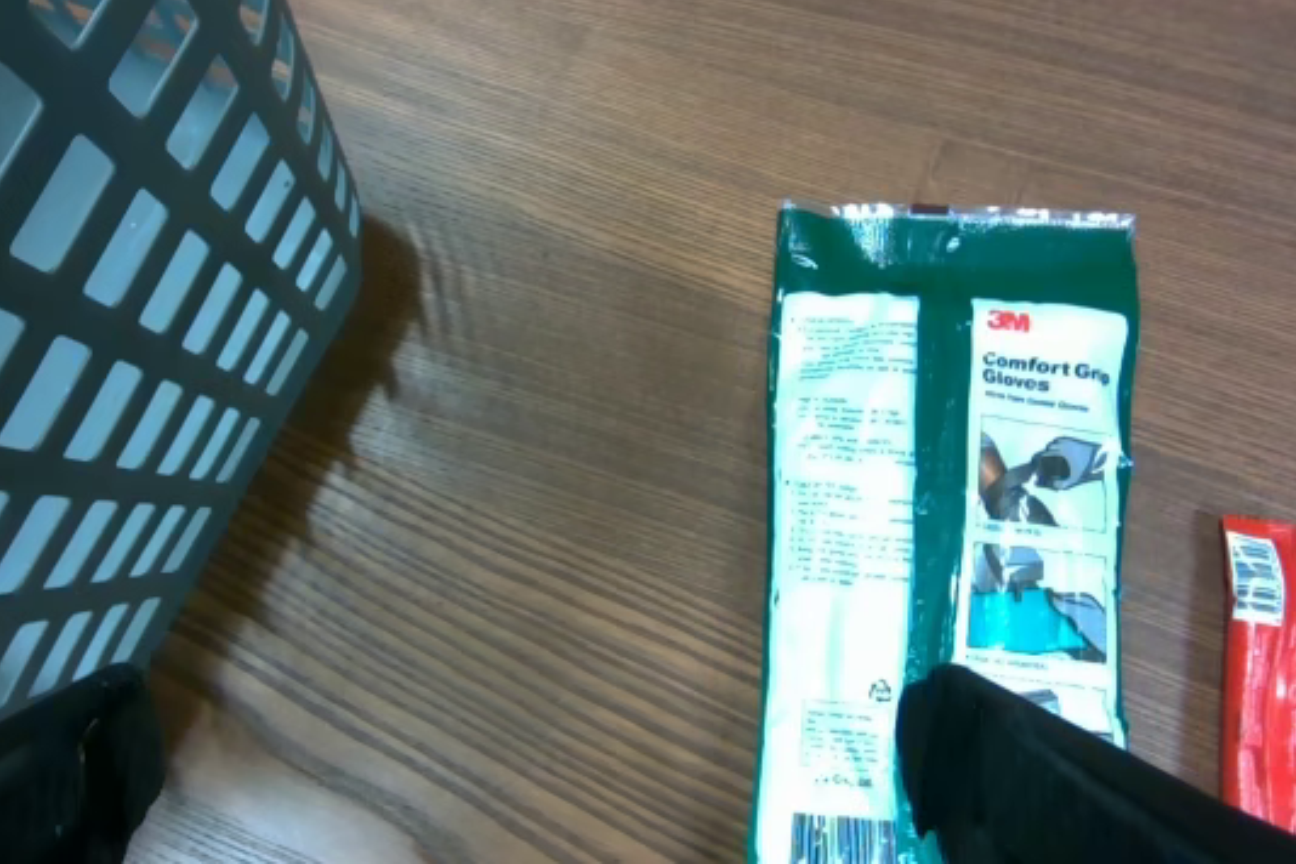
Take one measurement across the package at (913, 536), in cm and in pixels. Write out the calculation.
Actual size ~ 12.4 cm
Endpoints: (772, 532), (1119, 542)
Apparent size = sqrt((1119 - 772)**2 + (542 - 532)**2) = 347 px
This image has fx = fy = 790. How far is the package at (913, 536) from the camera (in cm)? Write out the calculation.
Depth = focal length * actual size / apparent size = 790 * 12.4 / 347 = 28.2 cm
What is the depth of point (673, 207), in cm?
34.2
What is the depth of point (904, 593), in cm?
28.4
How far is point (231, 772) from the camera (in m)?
0.314
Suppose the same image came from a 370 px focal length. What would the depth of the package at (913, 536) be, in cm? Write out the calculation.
Depth = focal length * actual size / apparent size = 370 * 12.4 / 347 = 13.2 cm
